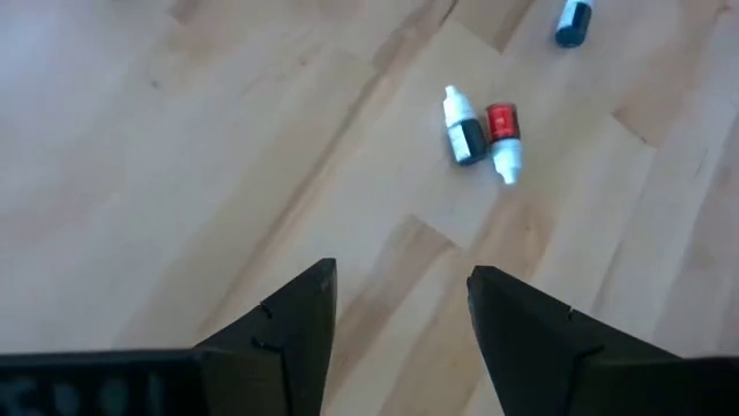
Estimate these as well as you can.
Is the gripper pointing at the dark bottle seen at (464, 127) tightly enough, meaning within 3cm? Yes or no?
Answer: No.
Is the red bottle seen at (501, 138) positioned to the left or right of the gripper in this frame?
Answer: Right.
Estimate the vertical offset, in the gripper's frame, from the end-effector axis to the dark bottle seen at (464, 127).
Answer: Up: 2.7cm.
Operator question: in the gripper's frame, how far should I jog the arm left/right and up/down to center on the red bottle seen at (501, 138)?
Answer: Right: 7.0cm, up: 2.0cm.
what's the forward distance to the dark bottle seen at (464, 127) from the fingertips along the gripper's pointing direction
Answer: Approximately 13.9cm.
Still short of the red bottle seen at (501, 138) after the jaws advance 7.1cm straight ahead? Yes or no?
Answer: Yes.
